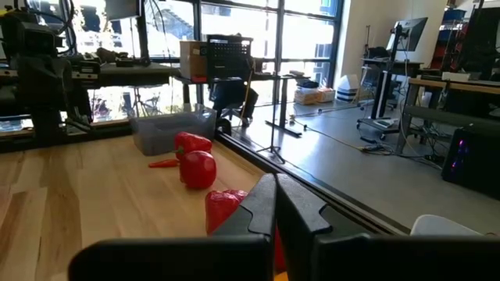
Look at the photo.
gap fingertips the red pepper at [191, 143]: 431 mm.
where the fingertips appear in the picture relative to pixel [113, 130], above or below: Below.
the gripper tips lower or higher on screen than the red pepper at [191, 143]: Lower.
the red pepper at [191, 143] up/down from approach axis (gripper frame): 129 mm down.
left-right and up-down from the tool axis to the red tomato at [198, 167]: 105 mm to the left and 137 mm down.
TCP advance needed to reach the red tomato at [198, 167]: 293 mm.
